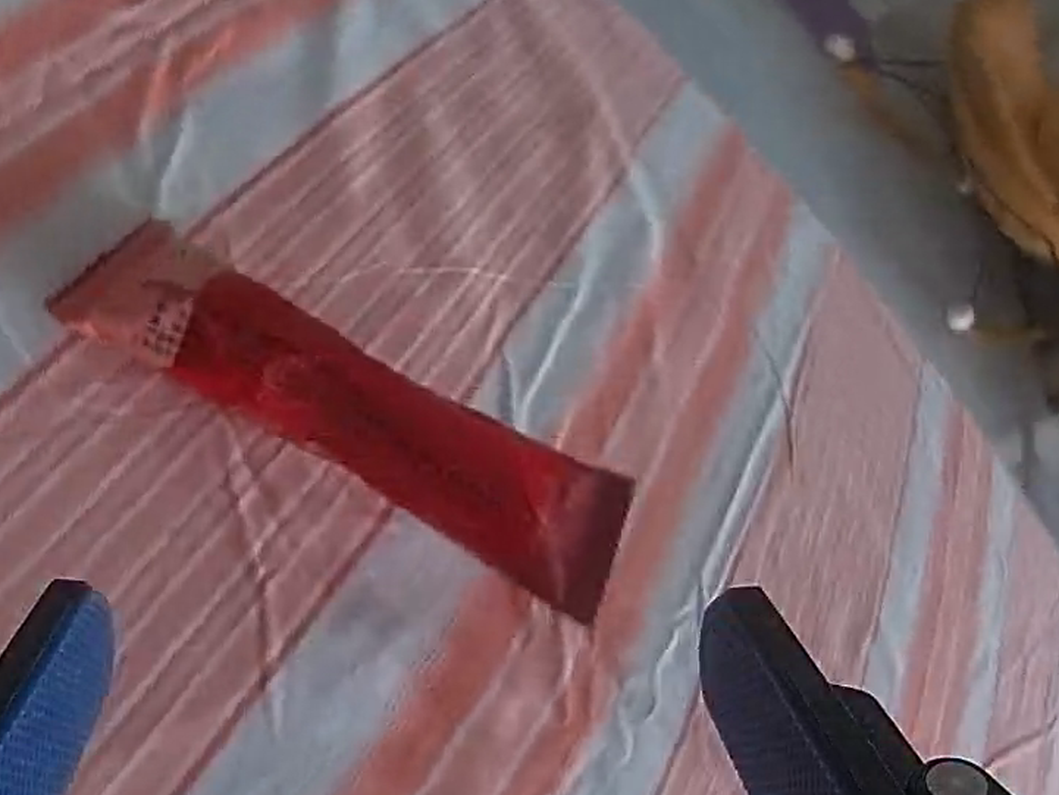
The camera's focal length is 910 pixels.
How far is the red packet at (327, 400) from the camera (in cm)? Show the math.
Physical span ≈ 14.0 cm
Edges: (87, 269), (614, 557)
Apparent span = √((614 - 87)² + (557 - 269)²) = 601 px
Depth = focal length × physical span / apparent span = 910 × 14.0 / 601 = 21.2 cm
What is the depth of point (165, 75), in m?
0.242
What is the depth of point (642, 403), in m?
0.284
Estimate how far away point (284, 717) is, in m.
0.183
